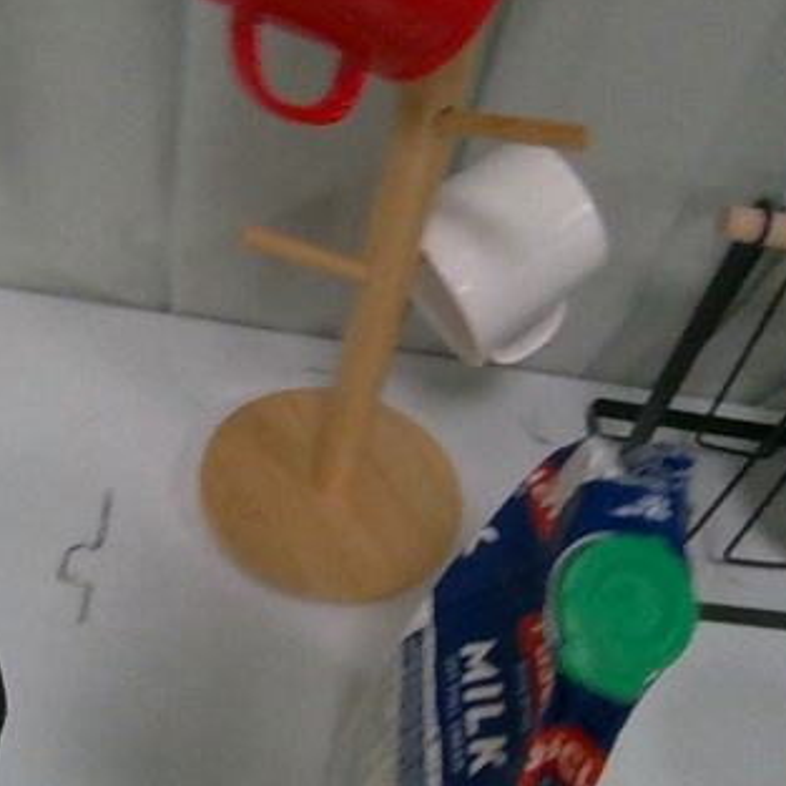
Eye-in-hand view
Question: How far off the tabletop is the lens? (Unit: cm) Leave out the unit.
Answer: 37.3

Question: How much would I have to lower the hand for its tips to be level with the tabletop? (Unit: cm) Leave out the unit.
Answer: 28.6

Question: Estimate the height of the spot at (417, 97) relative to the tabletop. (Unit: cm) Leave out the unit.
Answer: 21.5

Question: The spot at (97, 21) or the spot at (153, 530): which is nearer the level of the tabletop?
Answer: spot at (153, 530)

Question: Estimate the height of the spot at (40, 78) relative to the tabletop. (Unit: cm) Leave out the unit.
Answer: 14.6

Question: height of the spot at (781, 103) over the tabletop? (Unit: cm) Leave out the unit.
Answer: 18.5

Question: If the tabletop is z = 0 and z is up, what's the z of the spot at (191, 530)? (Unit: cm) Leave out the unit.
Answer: 0.0

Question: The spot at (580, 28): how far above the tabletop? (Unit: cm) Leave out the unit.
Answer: 21.0

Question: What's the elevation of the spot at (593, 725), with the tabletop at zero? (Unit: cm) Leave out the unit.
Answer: 17.3

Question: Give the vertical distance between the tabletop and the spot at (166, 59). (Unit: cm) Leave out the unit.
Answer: 16.3

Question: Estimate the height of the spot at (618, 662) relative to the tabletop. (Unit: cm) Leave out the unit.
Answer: 19.6

